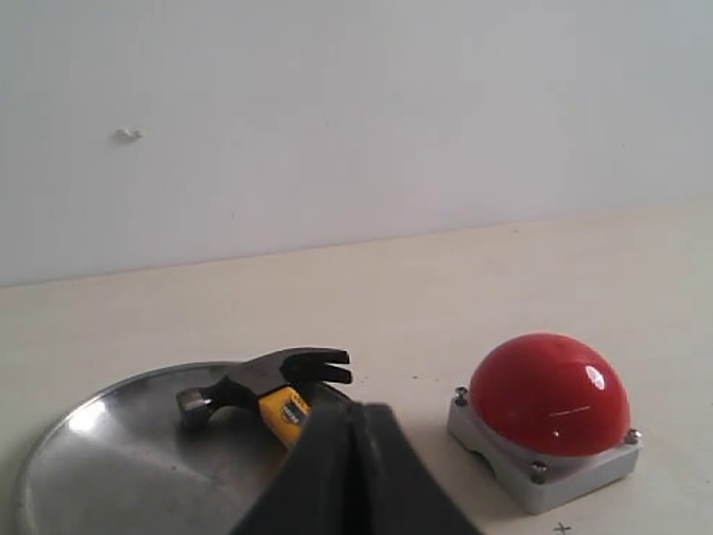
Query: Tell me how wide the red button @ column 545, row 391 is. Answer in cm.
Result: About 8.4 cm
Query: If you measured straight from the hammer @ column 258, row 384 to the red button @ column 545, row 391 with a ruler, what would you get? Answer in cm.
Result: About 17.2 cm
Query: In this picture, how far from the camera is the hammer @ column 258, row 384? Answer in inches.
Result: About 17.3 in
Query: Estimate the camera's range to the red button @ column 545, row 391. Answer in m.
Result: About 0.388 m
